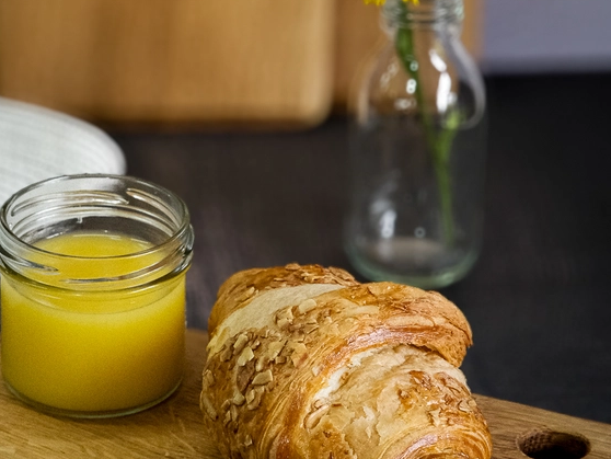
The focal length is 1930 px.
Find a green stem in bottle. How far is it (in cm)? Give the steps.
Pixel: (430, 134)
Endpoints: (400, 2), (452, 241)
Apparent span = √((452 − 400)² + (241 − 2)²) = 245 px
Real span ≈ 11.3 cm
Depth = focal length × real span / apparent span = 1930 × 11.3 / 245 = 89.0 cm
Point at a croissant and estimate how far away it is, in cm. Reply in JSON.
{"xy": [352, 405], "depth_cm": 65.9}
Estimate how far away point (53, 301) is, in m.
0.706
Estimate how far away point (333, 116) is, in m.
1.098
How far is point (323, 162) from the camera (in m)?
1.045
